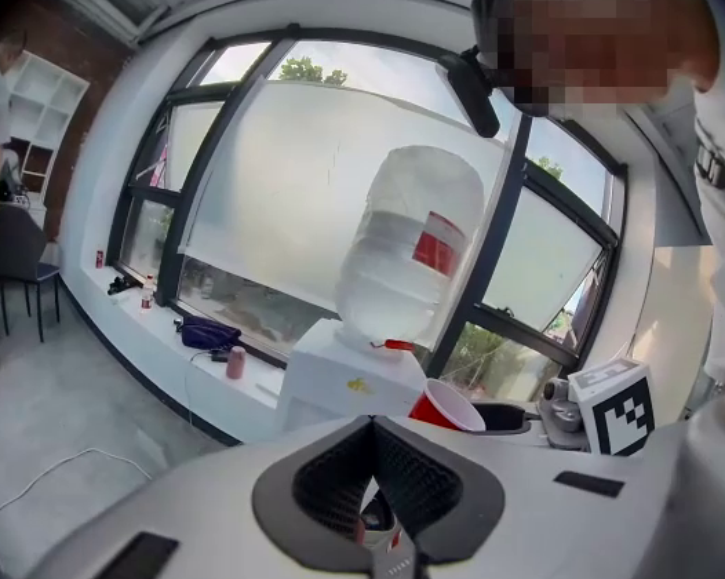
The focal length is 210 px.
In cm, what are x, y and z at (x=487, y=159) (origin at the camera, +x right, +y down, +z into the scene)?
(65.8, -72.7, 93.6)

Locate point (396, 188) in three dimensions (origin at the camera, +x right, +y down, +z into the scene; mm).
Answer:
(63, -199, 386)

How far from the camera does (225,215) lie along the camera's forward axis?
1.11m

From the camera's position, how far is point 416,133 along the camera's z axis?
97.5 cm

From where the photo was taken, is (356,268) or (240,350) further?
(240,350)

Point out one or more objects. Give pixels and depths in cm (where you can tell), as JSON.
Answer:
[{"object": "dark purple bag", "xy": [206, 332], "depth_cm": 92.3}, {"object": "window ledge", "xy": [159, 321]}, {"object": "small pink container", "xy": [237, 361], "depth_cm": 82.4}]

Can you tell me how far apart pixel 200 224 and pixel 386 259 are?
4.484 ft

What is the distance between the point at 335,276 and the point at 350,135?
77.6 centimetres

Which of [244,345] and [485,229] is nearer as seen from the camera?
[485,229]

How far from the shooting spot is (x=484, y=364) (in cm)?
113.6

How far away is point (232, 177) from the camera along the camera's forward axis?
1101 mm

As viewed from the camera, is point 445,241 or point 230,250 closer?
point 445,241

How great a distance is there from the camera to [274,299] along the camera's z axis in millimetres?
1121

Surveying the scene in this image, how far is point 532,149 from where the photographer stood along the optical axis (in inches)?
35.50

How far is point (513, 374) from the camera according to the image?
1118mm

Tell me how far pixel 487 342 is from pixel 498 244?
0.61 m

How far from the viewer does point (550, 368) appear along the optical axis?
3.299 ft

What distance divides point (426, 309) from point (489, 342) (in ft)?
3.30
